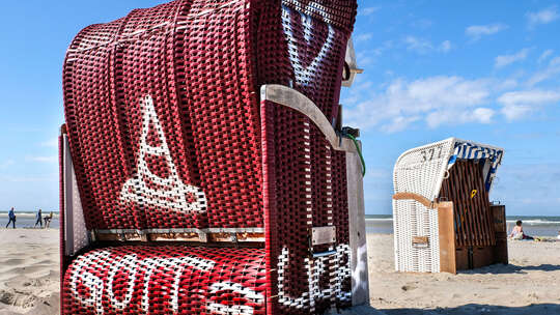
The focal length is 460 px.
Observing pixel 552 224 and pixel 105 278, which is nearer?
pixel 105 278

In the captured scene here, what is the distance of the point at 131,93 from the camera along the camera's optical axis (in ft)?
12.9

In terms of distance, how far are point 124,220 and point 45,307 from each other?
1.42m

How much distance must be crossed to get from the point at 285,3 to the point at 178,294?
2297 mm

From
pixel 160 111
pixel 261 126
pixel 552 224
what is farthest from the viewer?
pixel 552 224

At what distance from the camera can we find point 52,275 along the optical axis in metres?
6.40

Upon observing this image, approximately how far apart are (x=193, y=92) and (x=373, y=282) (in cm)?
481

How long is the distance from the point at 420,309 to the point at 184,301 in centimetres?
264

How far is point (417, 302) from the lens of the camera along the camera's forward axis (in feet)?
18.0

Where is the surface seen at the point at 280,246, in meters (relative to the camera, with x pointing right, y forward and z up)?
(0.00, 3.14, -0.60)

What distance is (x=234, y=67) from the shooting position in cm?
327

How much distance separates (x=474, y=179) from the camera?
8412 mm

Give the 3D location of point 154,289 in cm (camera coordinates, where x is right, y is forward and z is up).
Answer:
(-97, 358, -102)

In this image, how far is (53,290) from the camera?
5429mm

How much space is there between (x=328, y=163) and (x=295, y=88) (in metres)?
0.66

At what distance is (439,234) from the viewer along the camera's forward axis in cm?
765

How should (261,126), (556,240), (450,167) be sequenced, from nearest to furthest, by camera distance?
1. (261,126)
2. (450,167)
3. (556,240)

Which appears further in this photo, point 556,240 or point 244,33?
point 556,240

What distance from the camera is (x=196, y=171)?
3.67m

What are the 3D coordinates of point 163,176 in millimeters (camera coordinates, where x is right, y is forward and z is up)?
(-965, 3843, -159)

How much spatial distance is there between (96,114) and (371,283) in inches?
188

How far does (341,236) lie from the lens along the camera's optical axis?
3.80 m
